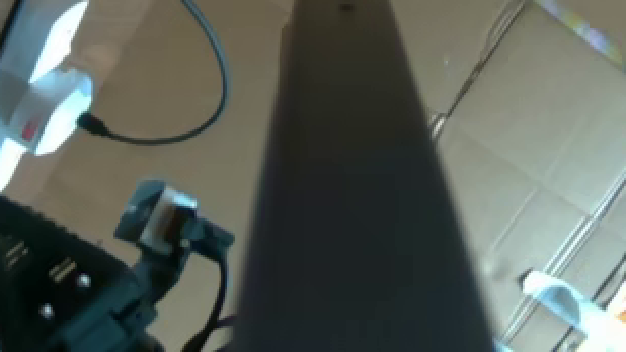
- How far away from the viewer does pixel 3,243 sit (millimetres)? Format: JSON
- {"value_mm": 307}
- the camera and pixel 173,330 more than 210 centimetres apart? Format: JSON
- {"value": false}
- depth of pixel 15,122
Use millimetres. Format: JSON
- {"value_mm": 462}
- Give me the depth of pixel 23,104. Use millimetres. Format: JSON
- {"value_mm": 459}
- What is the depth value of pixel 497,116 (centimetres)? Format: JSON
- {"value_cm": 100.1}
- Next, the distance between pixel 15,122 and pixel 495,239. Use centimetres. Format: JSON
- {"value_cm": 78.5}
